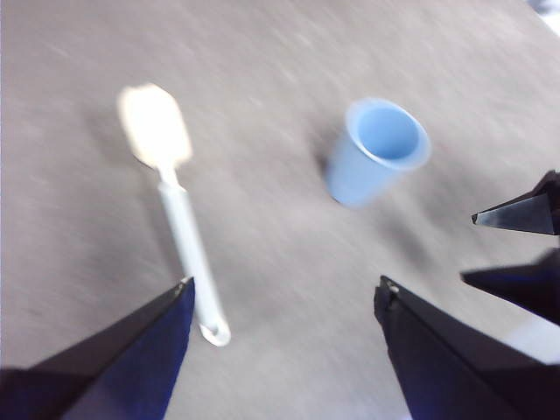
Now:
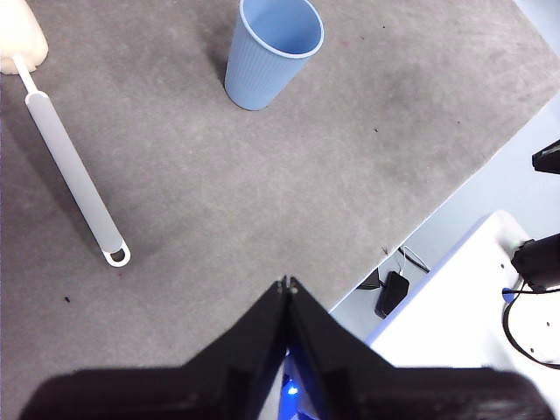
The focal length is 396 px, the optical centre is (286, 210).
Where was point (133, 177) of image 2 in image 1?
[238, 260]
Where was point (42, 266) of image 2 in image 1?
hidden
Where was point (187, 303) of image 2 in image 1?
[271, 388]
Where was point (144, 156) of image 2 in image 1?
[250, 242]
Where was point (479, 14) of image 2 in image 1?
out of view
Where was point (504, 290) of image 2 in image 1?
out of view
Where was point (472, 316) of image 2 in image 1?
out of view
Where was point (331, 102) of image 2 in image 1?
[426, 201]
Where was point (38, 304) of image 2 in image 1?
hidden
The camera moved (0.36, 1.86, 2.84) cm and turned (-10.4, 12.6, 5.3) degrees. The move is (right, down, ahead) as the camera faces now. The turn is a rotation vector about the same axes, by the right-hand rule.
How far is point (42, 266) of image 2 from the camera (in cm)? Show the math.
Same point in image 1: hidden, so can't triangulate
Depth by eye ≈ 32.1 cm
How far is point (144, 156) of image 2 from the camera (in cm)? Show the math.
Same point in image 1: (250, 242)
Lens distortion: small
With the camera's turn undone = (250, 242) rotated by (10.4, -12.6, -5.3) degrees = (159, 177)
Shift in y = 177 − 156 = 21 px
Pixels from centre = 177 − 210 = -33 px
Depth = (focal length × move down − pixels from centre × move ahead) ÷ shift = (396 × 1.86 − (-33) × 2.84) ÷ 21 = (736.56 − (-93.72)) ÷ 21 = 830.28 ÷ 21 = 39.5 cm
